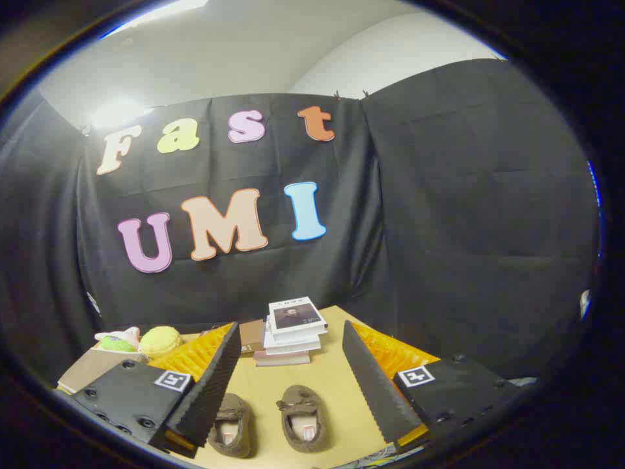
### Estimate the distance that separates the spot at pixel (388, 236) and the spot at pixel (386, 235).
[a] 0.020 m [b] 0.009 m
a

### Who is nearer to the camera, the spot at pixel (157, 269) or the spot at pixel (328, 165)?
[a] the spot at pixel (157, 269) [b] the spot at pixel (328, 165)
a

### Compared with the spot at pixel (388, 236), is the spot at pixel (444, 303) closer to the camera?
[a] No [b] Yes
b

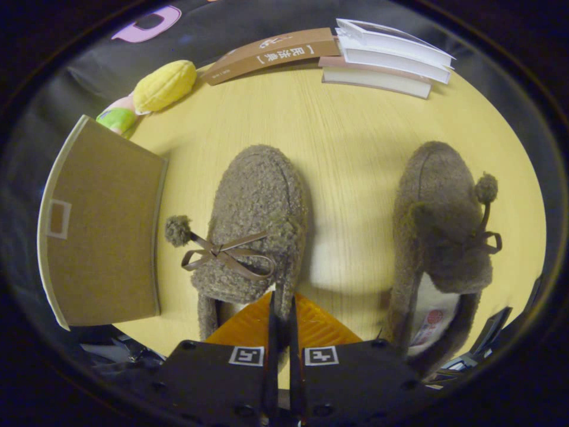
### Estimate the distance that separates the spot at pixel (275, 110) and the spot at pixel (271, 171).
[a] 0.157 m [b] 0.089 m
a

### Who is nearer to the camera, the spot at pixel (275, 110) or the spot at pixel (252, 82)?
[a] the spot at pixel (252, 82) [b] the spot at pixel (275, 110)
b

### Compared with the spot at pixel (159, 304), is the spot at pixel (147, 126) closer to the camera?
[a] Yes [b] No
b

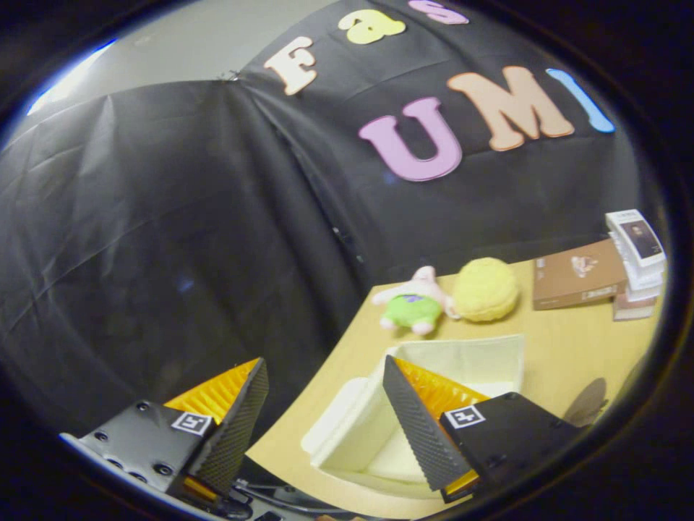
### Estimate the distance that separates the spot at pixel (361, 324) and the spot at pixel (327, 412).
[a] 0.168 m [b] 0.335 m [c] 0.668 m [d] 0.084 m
b

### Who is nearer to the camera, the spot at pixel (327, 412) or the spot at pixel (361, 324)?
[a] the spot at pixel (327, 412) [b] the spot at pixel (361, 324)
a

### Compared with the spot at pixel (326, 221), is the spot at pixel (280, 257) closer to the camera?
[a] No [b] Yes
b

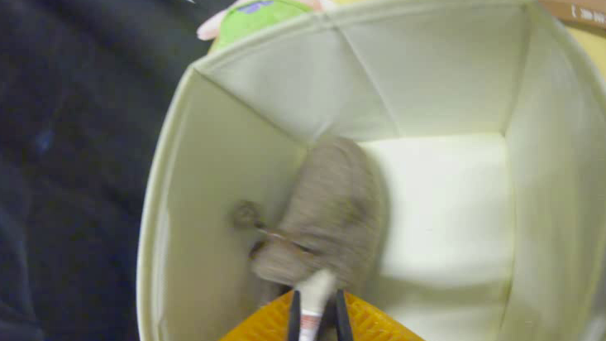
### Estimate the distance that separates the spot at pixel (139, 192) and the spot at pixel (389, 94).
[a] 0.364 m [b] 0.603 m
b

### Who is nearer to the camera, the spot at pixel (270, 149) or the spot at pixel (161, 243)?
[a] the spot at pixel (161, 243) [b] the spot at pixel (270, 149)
a

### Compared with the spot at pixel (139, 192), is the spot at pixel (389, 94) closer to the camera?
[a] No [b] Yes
b

